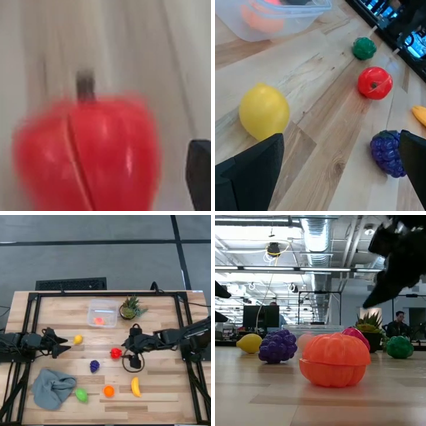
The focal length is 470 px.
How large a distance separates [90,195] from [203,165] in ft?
0.25

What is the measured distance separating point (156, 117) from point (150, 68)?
27 millimetres

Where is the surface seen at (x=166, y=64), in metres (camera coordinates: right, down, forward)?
(0.030, -0.021, 0.246)

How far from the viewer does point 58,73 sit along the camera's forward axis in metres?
0.24

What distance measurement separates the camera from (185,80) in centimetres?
24.3

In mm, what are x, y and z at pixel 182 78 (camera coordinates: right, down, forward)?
(37, -14, 244)

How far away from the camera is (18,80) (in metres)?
0.23

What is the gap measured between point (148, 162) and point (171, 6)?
11.4cm

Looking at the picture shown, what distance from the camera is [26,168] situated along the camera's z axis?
0.17 metres

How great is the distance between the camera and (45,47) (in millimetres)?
243

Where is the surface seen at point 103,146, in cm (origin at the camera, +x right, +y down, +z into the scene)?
(-0.1, 1.4, 16.9)

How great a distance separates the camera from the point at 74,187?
0.17 metres

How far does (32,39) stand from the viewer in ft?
0.80

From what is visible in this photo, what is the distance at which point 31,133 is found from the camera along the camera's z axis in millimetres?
176

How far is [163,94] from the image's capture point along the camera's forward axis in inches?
9.41
